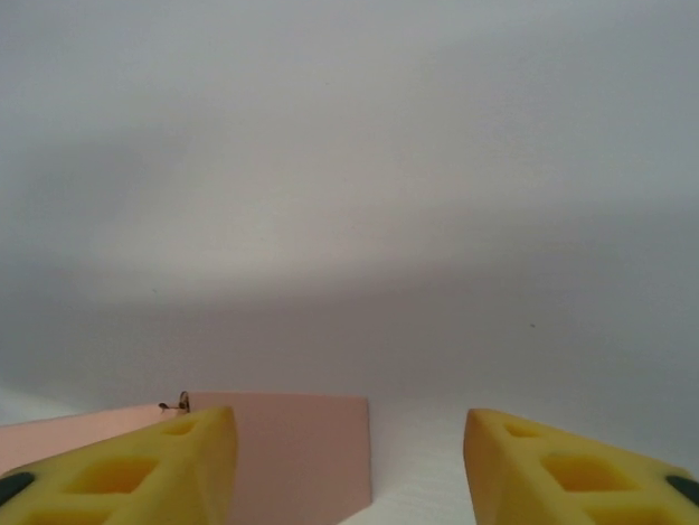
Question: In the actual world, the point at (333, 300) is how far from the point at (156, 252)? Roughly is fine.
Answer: I'd say 13 cm.

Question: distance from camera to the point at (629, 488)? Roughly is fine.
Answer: Around 6 cm.

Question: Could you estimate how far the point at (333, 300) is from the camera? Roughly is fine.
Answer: 20 cm, roughly.

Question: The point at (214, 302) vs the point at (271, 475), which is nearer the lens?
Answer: The point at (271, 475), by the look of it.

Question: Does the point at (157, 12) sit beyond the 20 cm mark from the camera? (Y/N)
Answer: Y

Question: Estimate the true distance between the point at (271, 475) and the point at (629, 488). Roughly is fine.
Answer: roughly 9 cm

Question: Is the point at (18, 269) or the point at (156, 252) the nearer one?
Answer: It's the point at (156, 252).

